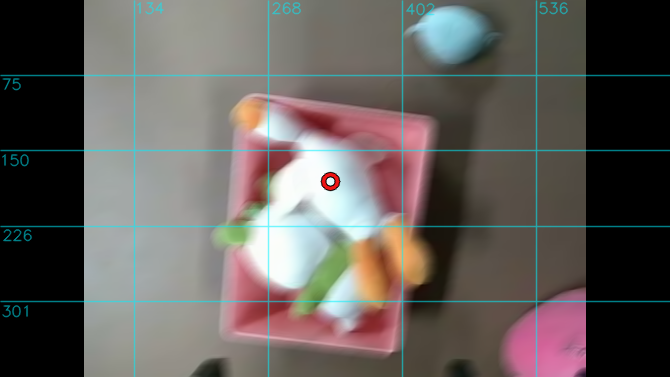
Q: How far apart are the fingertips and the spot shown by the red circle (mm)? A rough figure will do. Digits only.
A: 352
